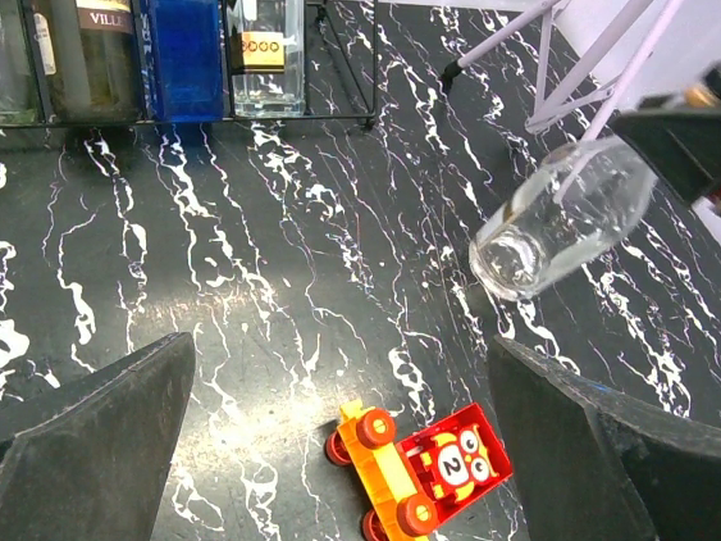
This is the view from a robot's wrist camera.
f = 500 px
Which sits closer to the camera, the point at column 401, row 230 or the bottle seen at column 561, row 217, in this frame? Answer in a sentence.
That would be the bottle seen at column 561, row 217.
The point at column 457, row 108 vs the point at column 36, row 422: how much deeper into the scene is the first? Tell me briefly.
Around 60 centimeters, I think.
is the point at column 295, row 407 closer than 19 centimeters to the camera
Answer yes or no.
No.
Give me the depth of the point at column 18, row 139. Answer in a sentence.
The depth is 43 centimeters.
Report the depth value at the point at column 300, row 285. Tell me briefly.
46 centimeters, roughly.
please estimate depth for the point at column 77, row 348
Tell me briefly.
Depth: 37 centimeters.
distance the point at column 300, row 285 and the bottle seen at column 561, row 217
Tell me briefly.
Around 23 centimeters.
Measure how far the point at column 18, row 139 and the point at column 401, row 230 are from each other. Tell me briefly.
Just about 37 centimeters.
